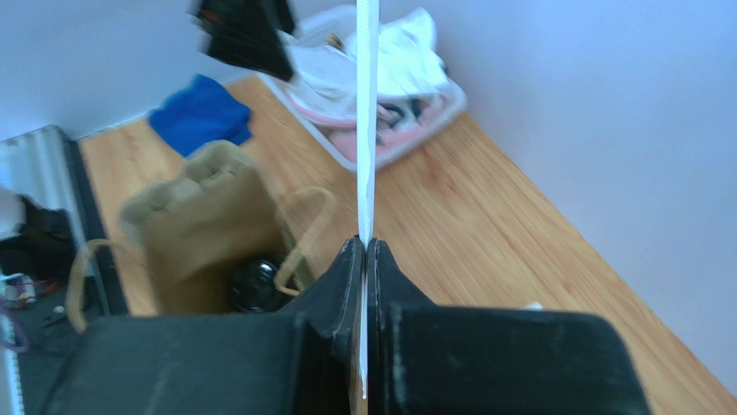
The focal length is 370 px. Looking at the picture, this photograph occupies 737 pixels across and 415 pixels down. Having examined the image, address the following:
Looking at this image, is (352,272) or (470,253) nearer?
(352,272)

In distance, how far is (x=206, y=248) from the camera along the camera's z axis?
42.2 centimetres

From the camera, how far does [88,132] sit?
2.565 feet

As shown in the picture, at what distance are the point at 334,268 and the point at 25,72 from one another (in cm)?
83.9

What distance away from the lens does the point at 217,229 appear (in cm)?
41.7

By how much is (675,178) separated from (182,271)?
60.0 cm

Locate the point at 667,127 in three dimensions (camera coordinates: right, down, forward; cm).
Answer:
(36.3, -9.4, 44.0)

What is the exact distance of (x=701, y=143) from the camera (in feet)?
1.367

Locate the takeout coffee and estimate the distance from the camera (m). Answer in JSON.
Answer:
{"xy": [255, 283], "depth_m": 0.498}

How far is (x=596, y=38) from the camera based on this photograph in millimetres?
469

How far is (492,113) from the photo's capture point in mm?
701

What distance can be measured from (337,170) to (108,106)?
50.0 cm

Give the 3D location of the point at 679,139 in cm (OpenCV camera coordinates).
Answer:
(37.3, -7.8, 43.4)

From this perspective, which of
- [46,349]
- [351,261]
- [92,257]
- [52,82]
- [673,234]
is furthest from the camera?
[52,82]

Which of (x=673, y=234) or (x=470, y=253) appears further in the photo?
(x=470, y=253)

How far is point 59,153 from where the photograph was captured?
70.8 cm

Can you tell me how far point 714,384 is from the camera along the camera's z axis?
531 millimetres

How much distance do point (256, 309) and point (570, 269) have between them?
1.637ft
